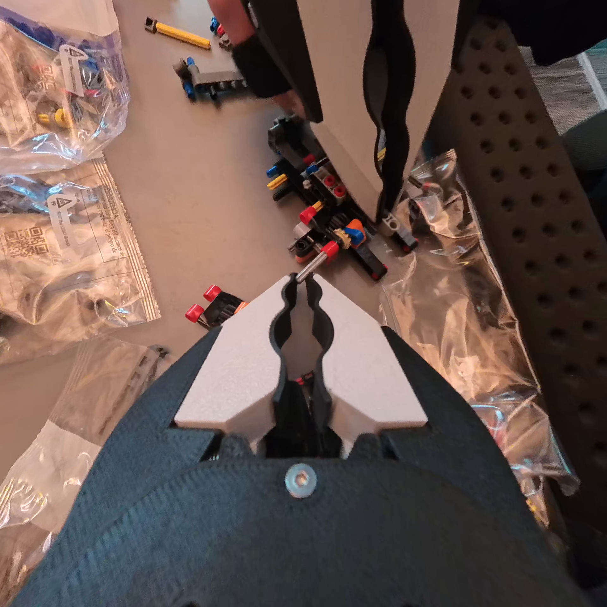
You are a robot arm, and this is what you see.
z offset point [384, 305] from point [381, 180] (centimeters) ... 4
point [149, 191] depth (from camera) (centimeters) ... 16
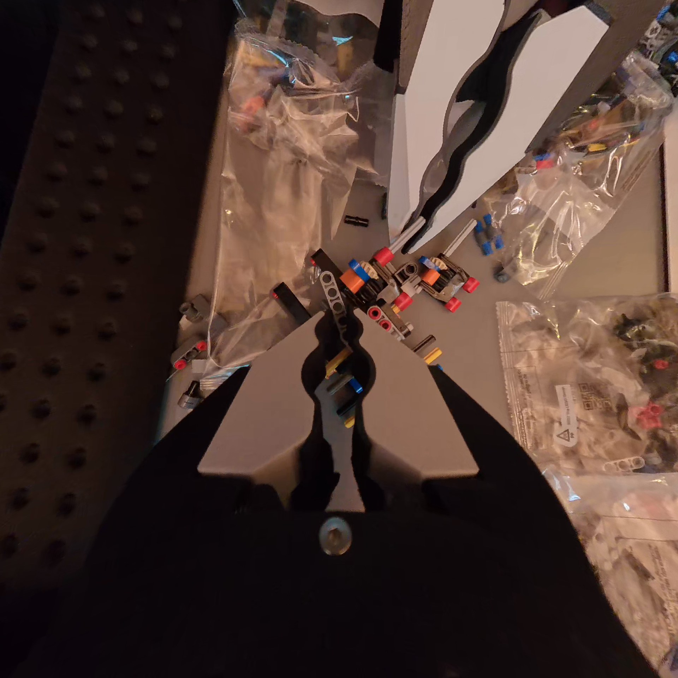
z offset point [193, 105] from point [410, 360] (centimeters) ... 8
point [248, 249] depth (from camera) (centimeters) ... 18
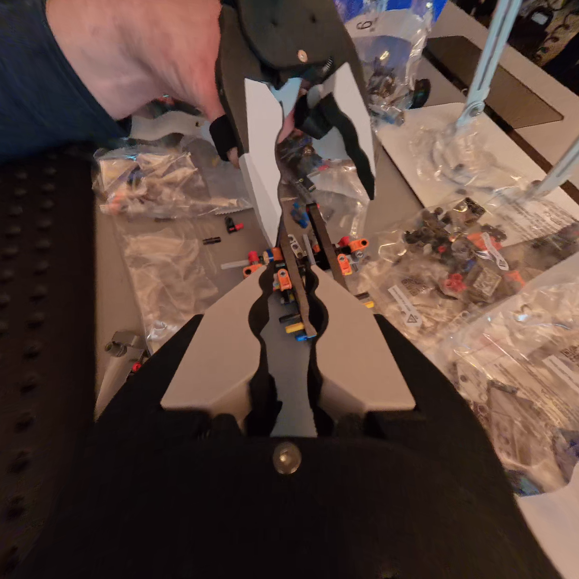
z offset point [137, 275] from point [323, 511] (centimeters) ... 17
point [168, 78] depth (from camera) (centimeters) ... 19
